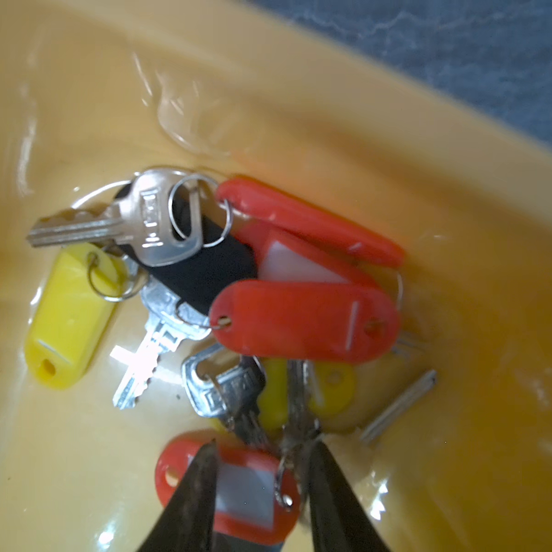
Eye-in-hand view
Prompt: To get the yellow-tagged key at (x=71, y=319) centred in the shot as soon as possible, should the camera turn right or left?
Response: left

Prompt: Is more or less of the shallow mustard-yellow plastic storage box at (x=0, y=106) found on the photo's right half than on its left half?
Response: less

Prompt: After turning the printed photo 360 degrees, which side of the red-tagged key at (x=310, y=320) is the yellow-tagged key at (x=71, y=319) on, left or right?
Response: left

